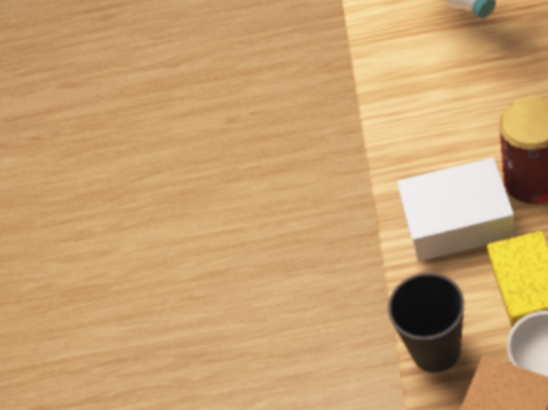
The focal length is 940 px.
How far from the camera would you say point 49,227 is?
225.4 cm

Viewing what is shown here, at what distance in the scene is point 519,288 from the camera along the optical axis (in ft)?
3.25

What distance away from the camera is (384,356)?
6.035 ft

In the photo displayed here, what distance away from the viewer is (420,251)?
1057mm

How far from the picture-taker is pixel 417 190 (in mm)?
1076
